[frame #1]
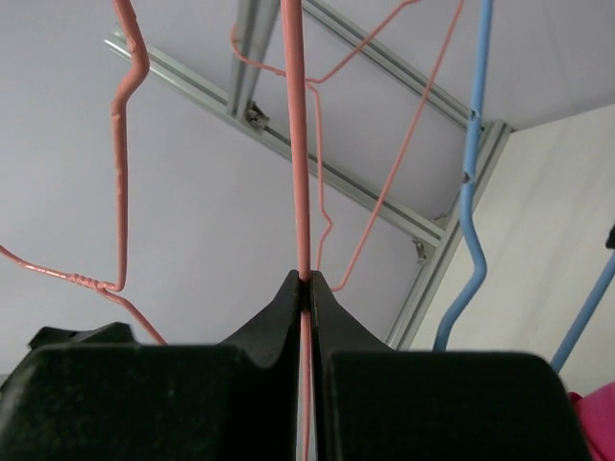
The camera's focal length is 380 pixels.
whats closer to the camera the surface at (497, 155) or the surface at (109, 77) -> the surface at (109, 77)
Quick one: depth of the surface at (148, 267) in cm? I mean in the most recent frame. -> approx. 67.3 cm
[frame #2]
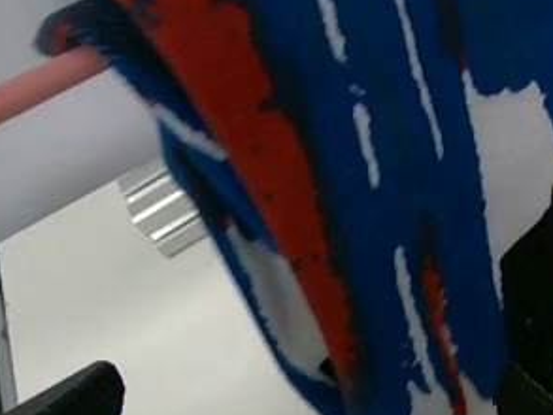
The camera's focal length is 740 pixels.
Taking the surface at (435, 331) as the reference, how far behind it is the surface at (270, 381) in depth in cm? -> approx. 22.5 cm
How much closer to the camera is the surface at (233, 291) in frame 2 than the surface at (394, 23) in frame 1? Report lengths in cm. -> 27.7 cm
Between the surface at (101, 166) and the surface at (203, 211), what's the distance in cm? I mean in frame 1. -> approx. 18.8 cm
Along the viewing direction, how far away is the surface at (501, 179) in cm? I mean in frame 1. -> approx. 73.7 cm
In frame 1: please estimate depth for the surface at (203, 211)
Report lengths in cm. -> approx. 69.1 cm
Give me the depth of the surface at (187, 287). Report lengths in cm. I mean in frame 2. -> approx. 42.5 cm
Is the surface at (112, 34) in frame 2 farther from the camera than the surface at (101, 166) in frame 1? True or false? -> false
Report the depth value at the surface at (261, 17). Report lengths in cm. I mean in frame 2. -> approx. 11.5 cm
